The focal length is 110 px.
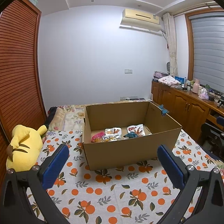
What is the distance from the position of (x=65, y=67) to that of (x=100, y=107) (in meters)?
1.804

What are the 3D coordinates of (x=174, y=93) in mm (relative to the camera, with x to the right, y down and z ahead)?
(1066, -325, 1559)

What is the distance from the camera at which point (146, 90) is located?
2343 mm

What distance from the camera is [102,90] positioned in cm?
216.0

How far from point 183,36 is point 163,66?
935 mm

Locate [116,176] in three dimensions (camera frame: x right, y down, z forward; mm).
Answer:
(14, 188, 270)

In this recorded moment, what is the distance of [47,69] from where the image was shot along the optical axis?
5.618 ft

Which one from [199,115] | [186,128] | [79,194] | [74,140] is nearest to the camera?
[79,194]

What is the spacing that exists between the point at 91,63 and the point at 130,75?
829 mm

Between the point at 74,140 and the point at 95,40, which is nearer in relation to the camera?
the point at 74,140

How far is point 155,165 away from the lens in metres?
0.294

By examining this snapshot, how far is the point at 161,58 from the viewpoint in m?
2.044

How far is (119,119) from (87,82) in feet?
5.688

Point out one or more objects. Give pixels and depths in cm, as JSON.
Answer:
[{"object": "box", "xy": [128, 151], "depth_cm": 27.0}, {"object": "bedspread", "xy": [114, 193], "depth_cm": 21.8}]

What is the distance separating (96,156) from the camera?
0.835ft

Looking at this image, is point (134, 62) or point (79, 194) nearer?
point (79, 194)

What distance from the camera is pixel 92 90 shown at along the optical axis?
211.2 centimetres

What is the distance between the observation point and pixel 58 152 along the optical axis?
8.7cm
